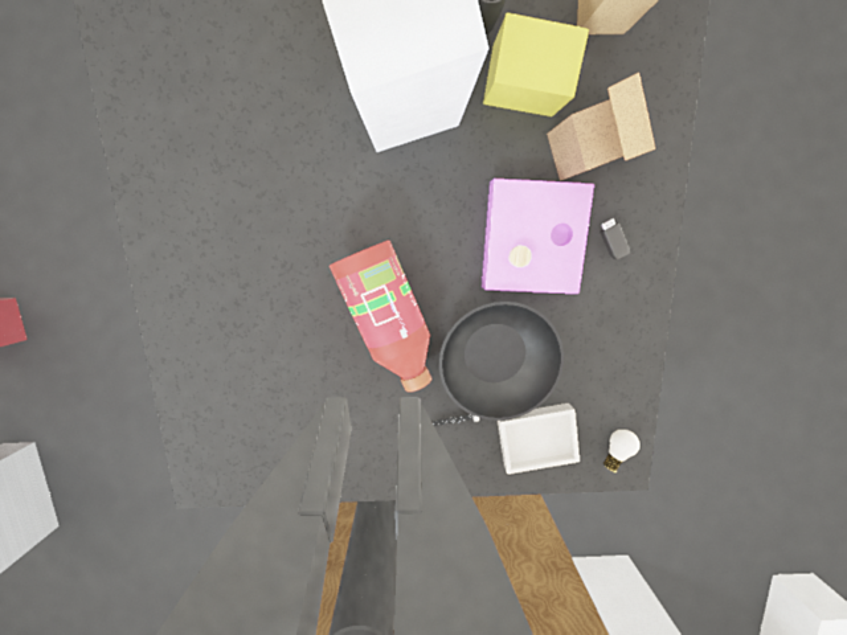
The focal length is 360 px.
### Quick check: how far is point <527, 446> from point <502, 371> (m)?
0.103 m

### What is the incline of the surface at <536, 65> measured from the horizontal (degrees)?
0 deg

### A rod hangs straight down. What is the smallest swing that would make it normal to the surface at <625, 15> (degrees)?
90 deg

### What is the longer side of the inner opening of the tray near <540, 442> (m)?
0.077 m

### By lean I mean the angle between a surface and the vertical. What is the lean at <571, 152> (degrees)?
0 deg

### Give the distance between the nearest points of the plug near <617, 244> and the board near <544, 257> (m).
0.021 m

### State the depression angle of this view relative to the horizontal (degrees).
77 deg

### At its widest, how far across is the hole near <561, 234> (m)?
0.023 m

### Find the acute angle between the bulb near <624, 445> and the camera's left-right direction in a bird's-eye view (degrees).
66 deg

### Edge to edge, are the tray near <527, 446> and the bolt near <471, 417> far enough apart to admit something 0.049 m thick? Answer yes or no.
No

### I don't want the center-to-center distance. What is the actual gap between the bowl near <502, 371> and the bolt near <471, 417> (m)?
0.018 m

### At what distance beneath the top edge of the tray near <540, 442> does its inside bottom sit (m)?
0.012 m

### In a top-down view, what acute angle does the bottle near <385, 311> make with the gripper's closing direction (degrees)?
67 deg

